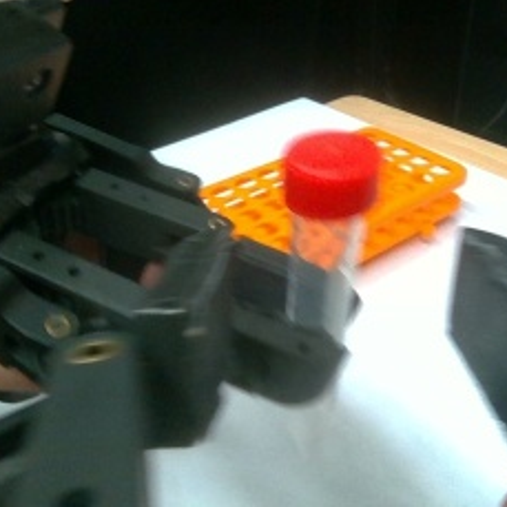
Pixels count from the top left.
How much jaw opening does the red cap require in meters? Answer in JSON.
Answer: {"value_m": 0.018}
